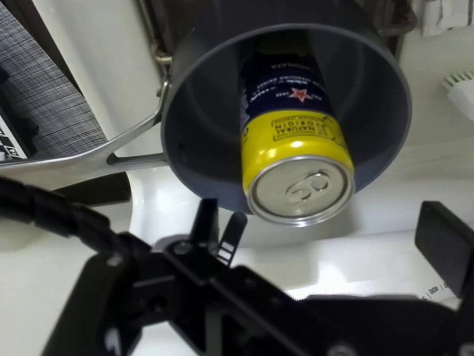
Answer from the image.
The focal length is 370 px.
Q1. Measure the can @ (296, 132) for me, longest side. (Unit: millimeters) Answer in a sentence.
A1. Measured end to end, the can @ (296, 132) is approximately 101 millimeters.

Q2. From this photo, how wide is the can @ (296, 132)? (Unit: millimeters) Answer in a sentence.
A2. The width of the can @ (296, 132) is 52 millimeters.

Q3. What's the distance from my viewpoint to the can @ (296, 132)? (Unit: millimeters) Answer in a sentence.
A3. From where the picture was taken, the can @ (296, 132) is about 170 millimeters away.

